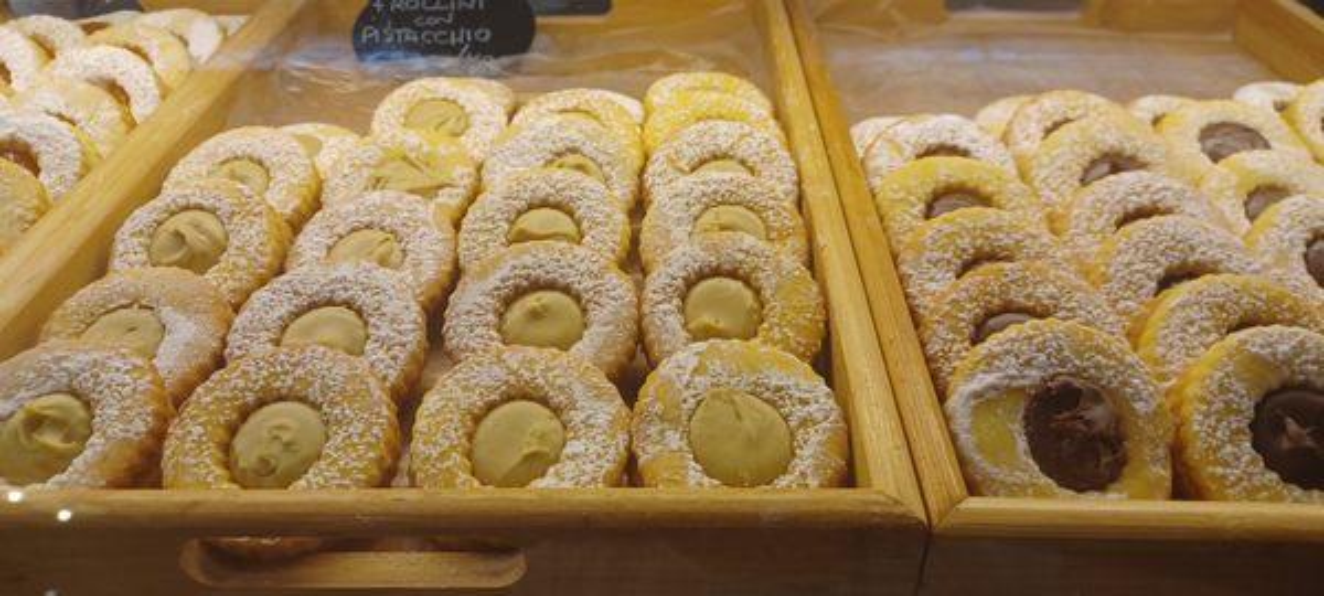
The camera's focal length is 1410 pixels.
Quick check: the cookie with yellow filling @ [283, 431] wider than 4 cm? Yes.
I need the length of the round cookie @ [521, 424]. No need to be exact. 7 cm.
